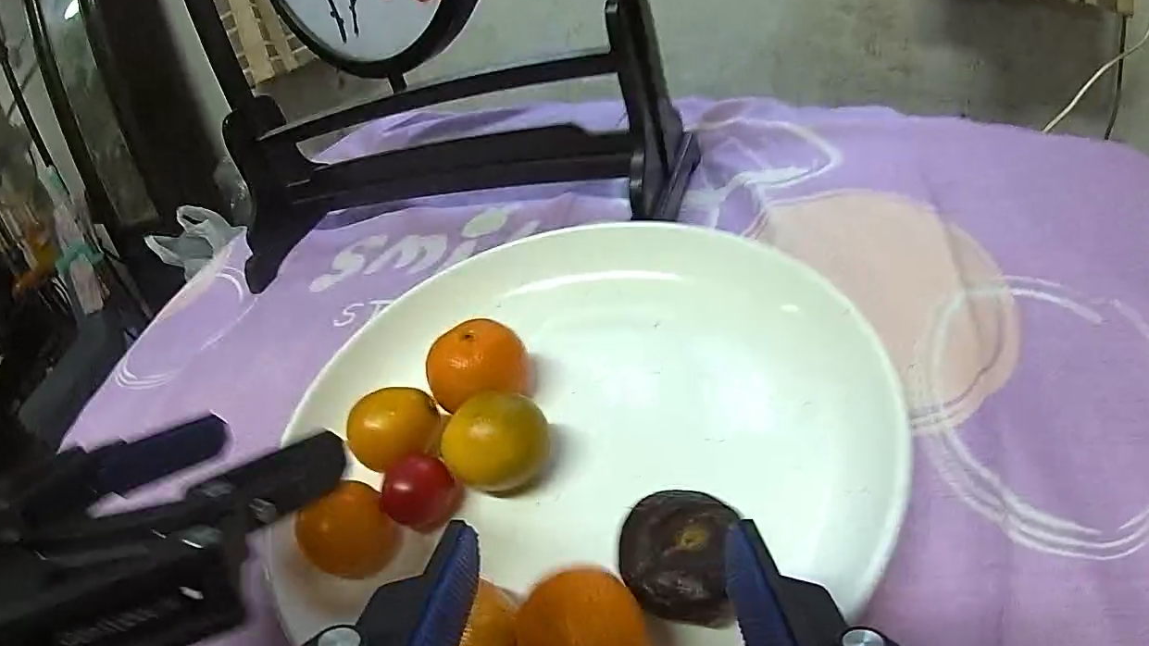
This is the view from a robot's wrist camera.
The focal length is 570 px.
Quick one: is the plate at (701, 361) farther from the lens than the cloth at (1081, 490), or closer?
Farther
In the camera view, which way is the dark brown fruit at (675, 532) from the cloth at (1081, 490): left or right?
Left
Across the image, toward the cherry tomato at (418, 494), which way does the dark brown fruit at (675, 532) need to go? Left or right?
Left
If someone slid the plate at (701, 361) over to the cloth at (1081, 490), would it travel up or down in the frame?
Down
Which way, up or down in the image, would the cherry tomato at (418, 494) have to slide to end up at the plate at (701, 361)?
Up
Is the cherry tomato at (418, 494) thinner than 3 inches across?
Yes
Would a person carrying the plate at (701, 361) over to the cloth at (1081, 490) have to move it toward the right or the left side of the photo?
Right
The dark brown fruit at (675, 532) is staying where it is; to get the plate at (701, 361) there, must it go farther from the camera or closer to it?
Closer
